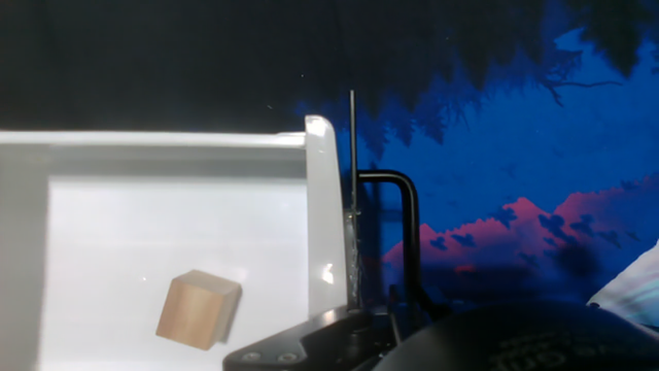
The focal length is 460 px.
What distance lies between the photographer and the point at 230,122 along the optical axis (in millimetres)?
372

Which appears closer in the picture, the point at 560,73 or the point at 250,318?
the point at 250,318

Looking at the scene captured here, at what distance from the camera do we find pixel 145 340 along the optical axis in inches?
11.26

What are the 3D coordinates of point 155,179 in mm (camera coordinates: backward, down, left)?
(-288, -5, 111)

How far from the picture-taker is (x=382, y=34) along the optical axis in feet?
1.194

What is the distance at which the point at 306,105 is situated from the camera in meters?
0.368

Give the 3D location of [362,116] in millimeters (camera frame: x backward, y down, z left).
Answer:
(-364, -55, -21)

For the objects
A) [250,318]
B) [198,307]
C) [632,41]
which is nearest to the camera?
[198,307]

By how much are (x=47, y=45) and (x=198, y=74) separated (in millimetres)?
129

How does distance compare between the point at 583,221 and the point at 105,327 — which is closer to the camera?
the point at 105,327

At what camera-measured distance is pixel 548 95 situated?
35.7cm

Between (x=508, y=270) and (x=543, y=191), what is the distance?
66 millimetres

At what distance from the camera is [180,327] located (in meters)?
0.249

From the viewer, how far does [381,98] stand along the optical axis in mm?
363

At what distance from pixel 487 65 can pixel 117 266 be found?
29.7 cm

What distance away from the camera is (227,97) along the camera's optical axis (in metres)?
0.372

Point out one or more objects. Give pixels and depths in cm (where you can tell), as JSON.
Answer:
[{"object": "tan block", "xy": [198, 305], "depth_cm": 24.9}, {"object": "handle", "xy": [409, 227]}]

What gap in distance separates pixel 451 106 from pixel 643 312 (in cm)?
21.2
